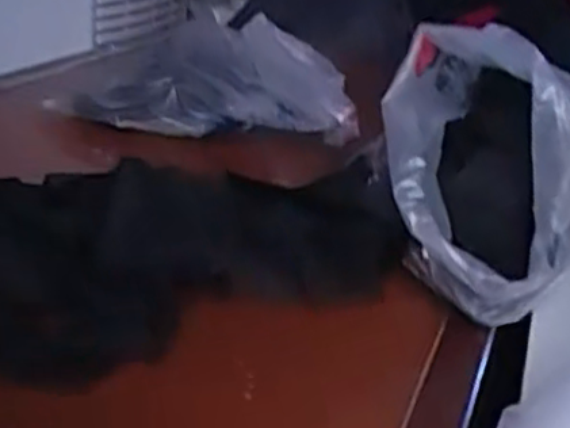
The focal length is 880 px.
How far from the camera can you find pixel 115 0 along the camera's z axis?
7.906 feet

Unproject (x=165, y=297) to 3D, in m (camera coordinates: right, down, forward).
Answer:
(-0.082, 0.057, 0.604)

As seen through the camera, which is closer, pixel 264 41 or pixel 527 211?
pixel 527 211

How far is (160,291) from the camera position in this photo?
607 mm

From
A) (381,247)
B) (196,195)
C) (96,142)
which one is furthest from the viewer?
(96,142)

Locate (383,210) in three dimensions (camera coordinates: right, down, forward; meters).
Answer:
(0.087, -0.003, 0.779)

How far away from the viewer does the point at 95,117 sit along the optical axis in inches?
39.08

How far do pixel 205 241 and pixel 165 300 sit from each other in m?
0.061

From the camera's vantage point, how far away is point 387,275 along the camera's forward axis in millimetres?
718

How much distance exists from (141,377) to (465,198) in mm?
308

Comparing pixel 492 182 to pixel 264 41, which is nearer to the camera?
pixel 492 182

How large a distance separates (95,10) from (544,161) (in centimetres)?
212.5

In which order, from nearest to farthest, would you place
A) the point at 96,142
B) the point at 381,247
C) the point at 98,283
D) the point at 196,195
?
the point at 98,283, the point at 196,195, the point at 381,247, the point at 96,142

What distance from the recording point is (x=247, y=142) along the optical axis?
94.7cm

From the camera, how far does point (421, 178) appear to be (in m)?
0.634

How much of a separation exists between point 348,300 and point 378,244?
0.074 metres

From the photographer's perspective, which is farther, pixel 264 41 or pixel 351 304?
pixel 264 41

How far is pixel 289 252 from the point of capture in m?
0.689

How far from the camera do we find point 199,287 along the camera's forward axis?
0.626 metres

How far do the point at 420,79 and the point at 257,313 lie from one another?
22.4cm

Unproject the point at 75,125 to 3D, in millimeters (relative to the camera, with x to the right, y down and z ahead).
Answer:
(-238, -101, 993)

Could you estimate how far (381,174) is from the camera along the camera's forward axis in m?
0.817

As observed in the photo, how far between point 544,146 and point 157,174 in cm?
28.8
